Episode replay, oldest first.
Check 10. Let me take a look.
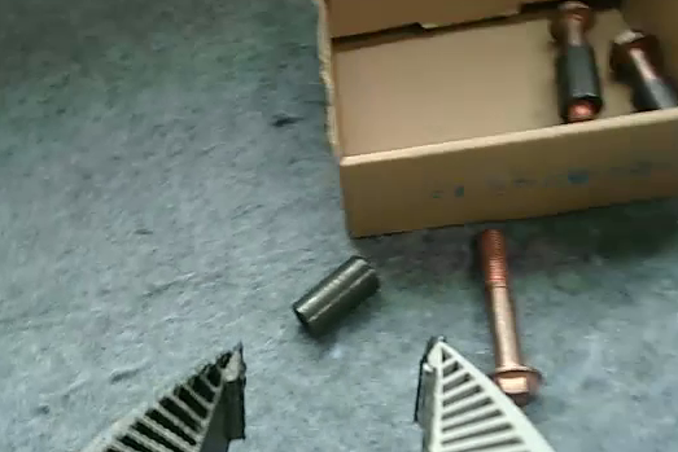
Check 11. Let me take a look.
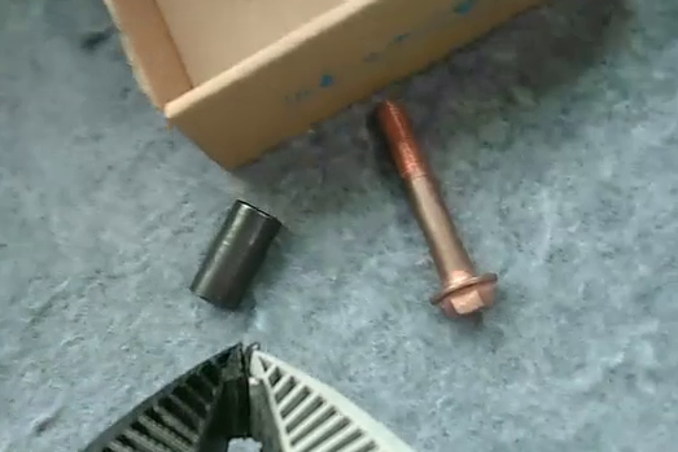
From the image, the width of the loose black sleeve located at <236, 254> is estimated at 18 mm.
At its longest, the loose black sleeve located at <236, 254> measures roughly 34 mm.
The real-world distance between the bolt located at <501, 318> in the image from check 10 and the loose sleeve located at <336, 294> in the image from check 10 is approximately 63 mm.
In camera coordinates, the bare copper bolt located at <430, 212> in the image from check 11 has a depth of 180 mm.
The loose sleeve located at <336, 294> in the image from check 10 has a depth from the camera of 234 mm.
